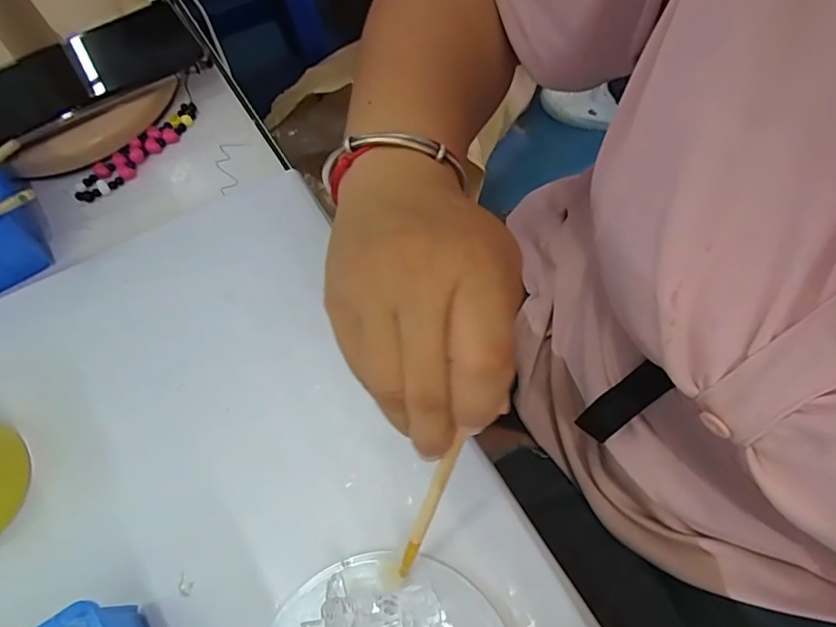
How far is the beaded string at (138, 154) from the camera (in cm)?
38.0
